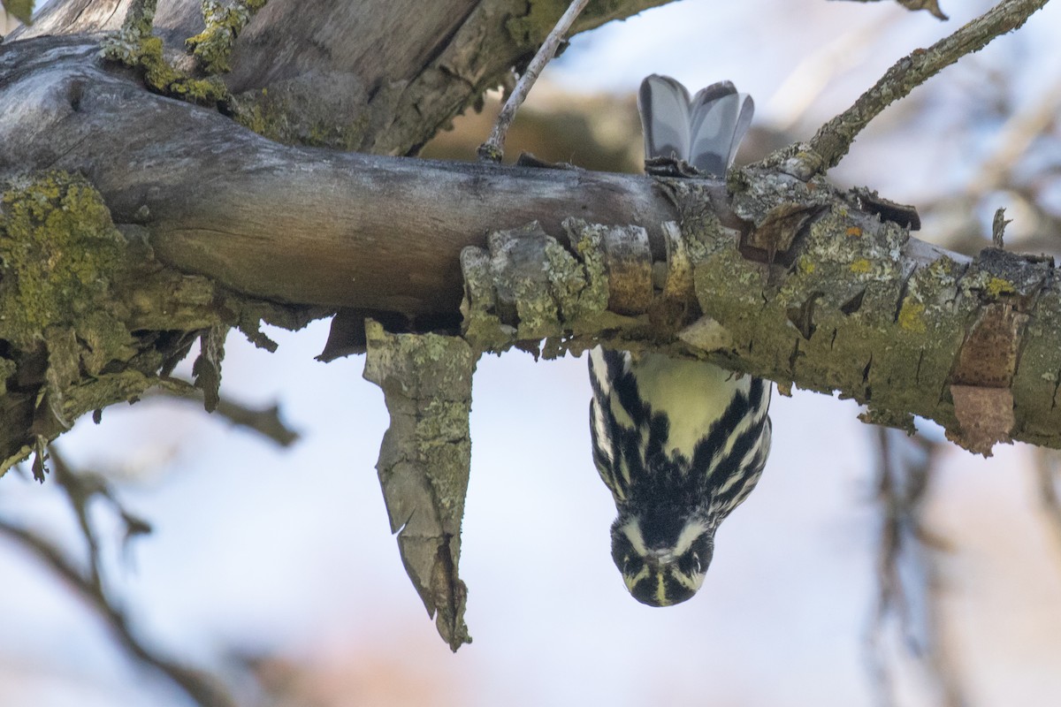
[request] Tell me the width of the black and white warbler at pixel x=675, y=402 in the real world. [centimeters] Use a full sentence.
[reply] The real-world width of the black and white warbler at pixel x=675, y=402 is close to 4.4 centimetres.
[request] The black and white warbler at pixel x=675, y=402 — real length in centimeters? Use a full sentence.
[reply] End to end, the black and white warbler at pixel x=675, y=402 spans about 13.1 centimetres.
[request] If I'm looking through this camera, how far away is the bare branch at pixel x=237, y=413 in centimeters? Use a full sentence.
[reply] In camera coordinates, the bare branch at pixel x=237, y=413 has a depth of 41.9 centimetres.
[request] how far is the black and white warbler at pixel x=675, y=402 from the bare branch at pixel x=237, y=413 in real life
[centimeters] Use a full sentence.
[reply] Going straight from the bare branch at pixel x=237, y=413 to the black and white warbler at pixel x=675, y=402 covers 10.8 centimetres.
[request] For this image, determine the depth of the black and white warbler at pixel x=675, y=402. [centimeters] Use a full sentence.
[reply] The range from the camera to the black and white warbler at pixel x=675, y=402 is 41.9 centimetres.
